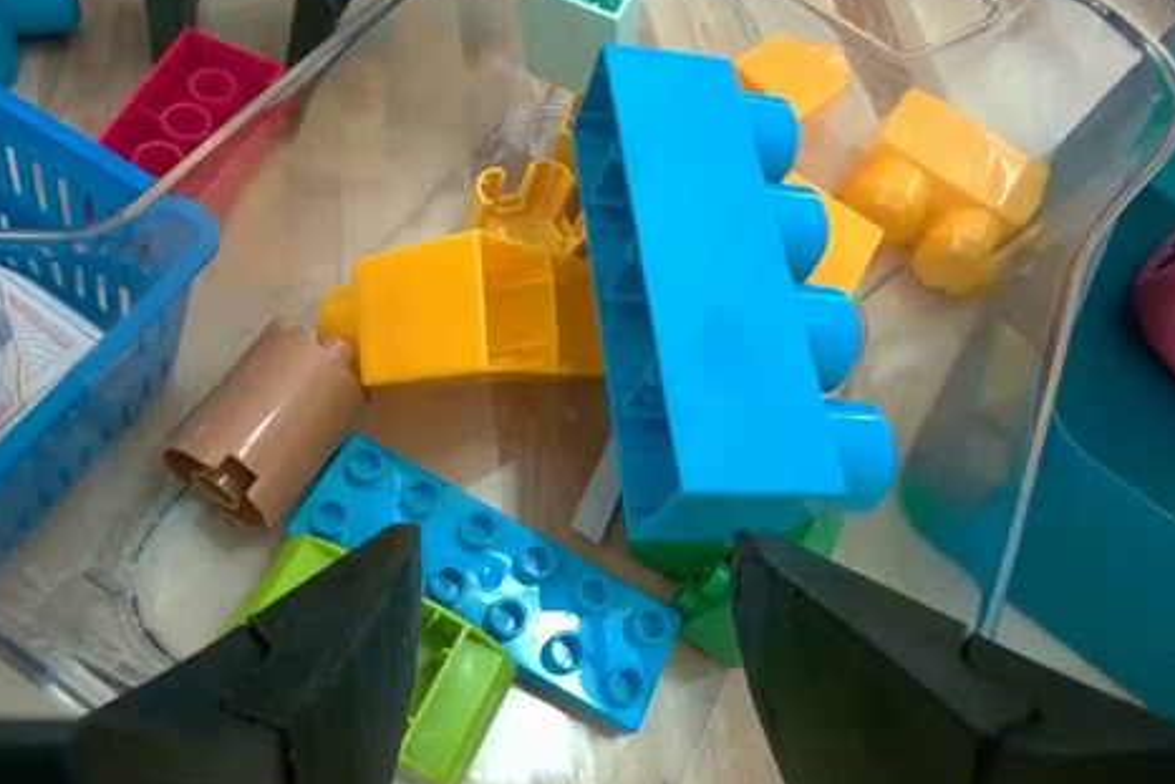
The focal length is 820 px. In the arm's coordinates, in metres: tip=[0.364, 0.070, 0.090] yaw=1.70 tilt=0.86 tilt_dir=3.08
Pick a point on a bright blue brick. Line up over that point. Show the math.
Bright blue brick: pixel (583, 628)
Going straight down, the gripper lands at: (471, 674)
Error right in the picture ≈ 0.029 m
Error up in the picture ≈ 0.014 m
Picture right, in the arm's axes = (cos(yaw), sin(yaw)) = (cos(1.70), sin(1.70)) = (-0.129, 0.992)
Picture up, in the arm's axes = (-sin(yaw), cos(yaw)) = (-0.992, -0.129)
Move = error right * picture right + error up * picture up = 0.029 * (-0.129, 0.992) + 0.014 * (-0.992, -0.129) = (-0.018, 0.027) m
New position = tip + move = (0.364, 0.070) + (-0.018, 0.027) = (0.346, 0.097) m
Length of the move = sqrt((-0.018)^2 + 0.027^2) = 0.032 m
Lined up before moving (within 0.02 m)? 0.032 >= 0.02, so no
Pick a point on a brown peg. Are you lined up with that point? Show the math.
Brown peg: pixel (263, 429)
Going straight down, the gripper lands at: (471, 674)
Error right in the picture ≈ -0.051 m
Error up in the picture ≈ 0.050 m
Picture right, in the arm's axes = (cos(yaw), sin(yaw)) = (cos(1.70), sin(1.70)) = (-0.129, 0.992)
Picture up, in the arm's axes = (-sin(yaw), cos(yaw)) = (-0.992, -0.129)
Move = error right * picture right + error up * picture up = -0.051 * (-0.129, 0.992) + 0.050 * (-0.992, -0.129) = (-0.043, -0.057) m
New position = tip + move = (0.364, 0.070) + (-0.043, -0.057) = (0.321, 0.013) m
Length of the move = sqrt((-0.043)^2 + (-0.057)^2) = 0.071 m
Lined up (within 0.02 m)? 0.071 >= 0.02, so no
